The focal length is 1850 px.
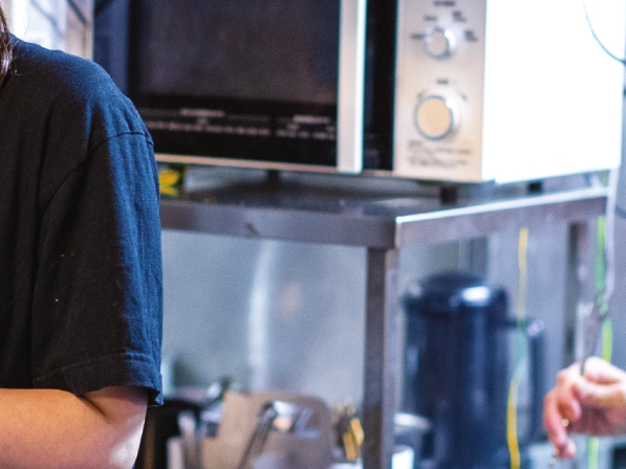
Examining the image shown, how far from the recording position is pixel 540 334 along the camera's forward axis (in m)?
3.28

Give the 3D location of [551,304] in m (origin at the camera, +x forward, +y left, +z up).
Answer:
(3.45, -0.44, -0.13)

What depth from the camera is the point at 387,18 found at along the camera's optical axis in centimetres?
245

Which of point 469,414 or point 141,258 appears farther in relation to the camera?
point 469,414

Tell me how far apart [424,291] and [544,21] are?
0.69 meters

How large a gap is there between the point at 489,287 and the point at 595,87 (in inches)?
21.3

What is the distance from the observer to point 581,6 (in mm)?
2603

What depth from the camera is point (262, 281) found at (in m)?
3.24

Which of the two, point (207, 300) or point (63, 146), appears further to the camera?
point (207, 300)

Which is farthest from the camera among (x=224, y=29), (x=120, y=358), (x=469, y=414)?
(x=469, y=414)

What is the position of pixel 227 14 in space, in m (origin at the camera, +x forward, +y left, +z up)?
(2.54, 0.12, 0.30)

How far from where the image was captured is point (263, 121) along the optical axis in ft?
8.25

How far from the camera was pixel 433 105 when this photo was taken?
2.42 metres

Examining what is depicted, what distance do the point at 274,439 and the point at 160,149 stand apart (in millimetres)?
457

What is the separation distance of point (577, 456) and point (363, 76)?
30.6 inches

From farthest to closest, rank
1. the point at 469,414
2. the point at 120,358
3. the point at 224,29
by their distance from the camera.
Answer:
1. the point at 469,414
2. the point at 224,29
3. the point at 120,358

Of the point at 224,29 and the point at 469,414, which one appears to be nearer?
the point at 224,29

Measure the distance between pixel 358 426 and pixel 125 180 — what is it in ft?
3.85

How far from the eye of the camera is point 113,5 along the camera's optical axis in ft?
8.47

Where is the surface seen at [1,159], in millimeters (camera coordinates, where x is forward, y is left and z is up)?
(1566, 265, 64)

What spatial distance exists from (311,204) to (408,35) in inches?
10.2

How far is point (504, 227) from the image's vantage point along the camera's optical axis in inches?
101

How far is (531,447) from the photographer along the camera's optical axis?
3236 mm
